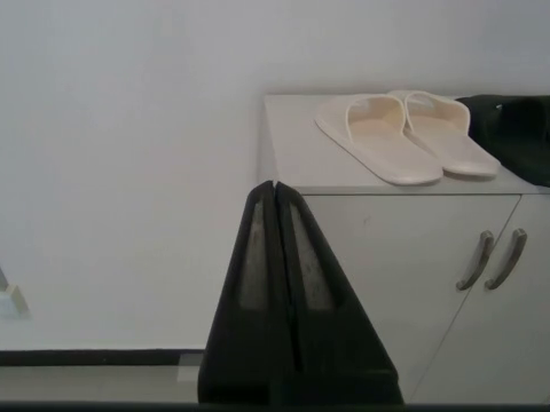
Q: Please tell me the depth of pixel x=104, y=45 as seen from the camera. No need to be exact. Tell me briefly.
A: The depth is 0.49 meters.
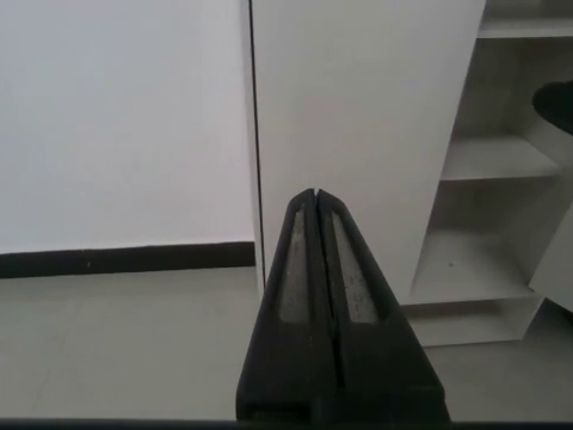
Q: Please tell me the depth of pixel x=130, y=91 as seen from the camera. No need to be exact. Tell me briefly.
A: The depth is 0.62 meters.
